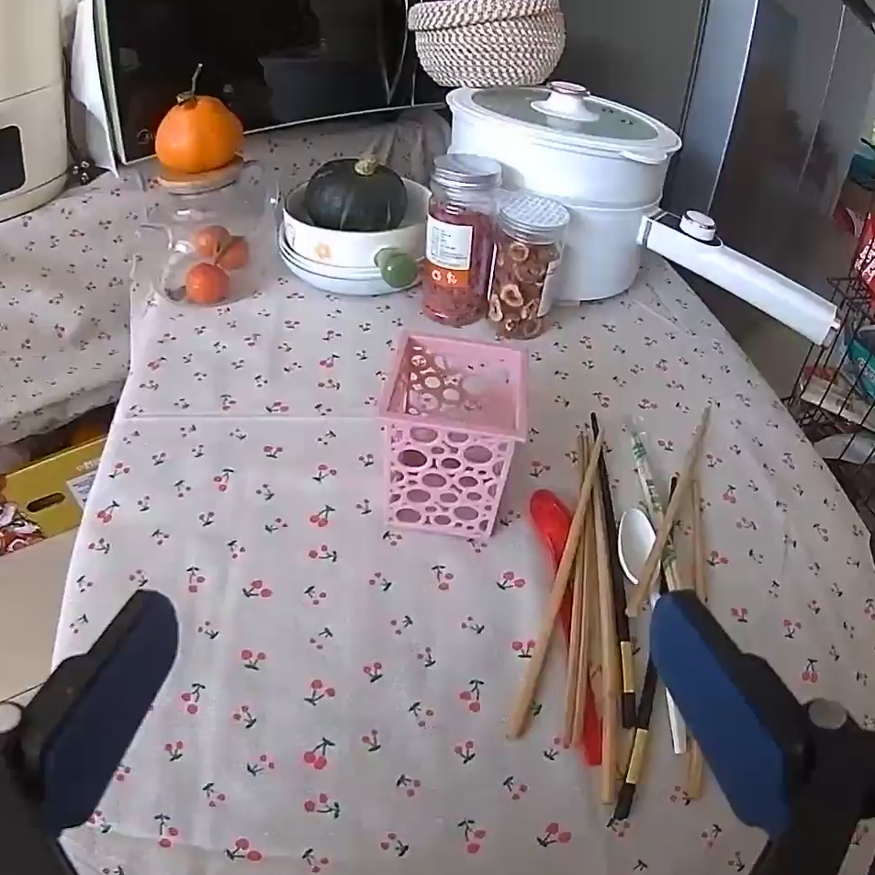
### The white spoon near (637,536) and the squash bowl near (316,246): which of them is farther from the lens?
the squash bowl

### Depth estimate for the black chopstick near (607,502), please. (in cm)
37.0 centimetres

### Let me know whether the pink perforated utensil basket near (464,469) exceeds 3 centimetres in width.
yes

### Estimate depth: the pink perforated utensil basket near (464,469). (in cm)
30.5 centimetres

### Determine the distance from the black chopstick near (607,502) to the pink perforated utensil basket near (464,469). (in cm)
12.7 centimetres

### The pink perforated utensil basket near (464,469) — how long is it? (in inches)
4.6 inches

